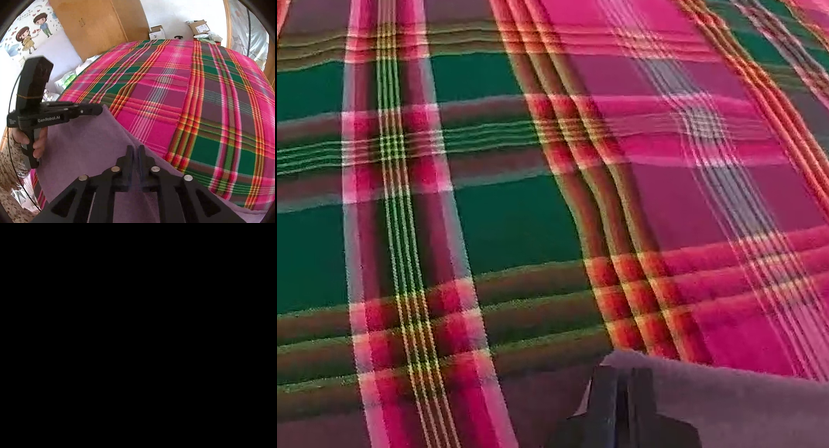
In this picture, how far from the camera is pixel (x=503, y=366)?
13.1 centimetres
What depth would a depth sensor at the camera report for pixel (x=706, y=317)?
15.4 centimetres
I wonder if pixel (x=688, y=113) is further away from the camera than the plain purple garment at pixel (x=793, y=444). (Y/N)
Y
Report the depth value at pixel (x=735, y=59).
26.6 centimetres
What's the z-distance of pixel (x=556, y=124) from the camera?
19.2 centimetres
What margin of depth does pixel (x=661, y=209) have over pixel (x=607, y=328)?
3.3 centimetres
